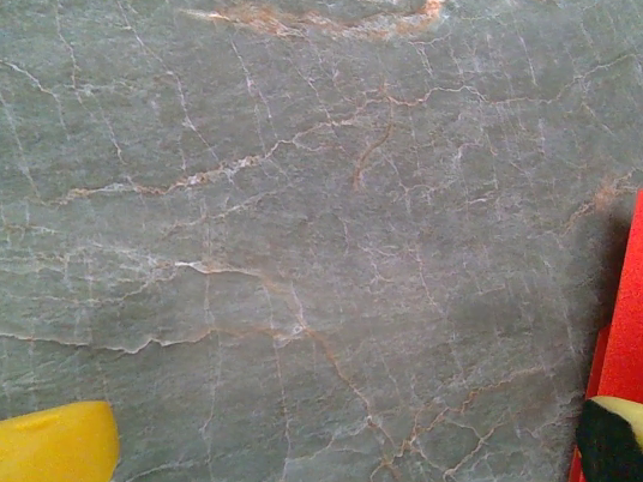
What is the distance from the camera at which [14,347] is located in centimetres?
11.5

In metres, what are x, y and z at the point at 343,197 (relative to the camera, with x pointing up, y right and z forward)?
(0.014, 0.007, 0.157)

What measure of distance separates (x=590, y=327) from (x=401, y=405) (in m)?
0.096

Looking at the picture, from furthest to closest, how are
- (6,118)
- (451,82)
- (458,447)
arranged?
(451,82) > (458,447) > (6,118)

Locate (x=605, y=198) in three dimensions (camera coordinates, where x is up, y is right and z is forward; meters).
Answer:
(0.019, 0.128, 0.208)

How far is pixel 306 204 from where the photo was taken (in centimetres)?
15.1

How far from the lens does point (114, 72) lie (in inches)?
5.35

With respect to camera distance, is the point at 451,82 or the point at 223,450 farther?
the point at 451,82

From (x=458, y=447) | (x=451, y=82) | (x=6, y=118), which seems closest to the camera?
(x=6, y=118)

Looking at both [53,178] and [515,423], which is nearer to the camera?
[53,178]

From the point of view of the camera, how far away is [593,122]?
0.214 meters

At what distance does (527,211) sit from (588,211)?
37 mm

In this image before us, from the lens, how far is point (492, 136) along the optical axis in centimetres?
18.8

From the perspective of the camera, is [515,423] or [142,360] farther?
[515,423]

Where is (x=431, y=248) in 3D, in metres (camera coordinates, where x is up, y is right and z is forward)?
(-0.003, 0.039, 0.166)

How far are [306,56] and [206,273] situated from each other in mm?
81

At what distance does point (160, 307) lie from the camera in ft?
0.423

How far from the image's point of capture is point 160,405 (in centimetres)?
12.4

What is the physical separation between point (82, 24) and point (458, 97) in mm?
131

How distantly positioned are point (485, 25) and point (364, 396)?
159 millimetres

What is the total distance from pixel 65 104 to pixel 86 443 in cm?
8.9

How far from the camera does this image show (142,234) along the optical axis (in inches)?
5.14

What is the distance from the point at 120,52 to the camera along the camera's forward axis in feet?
0.451
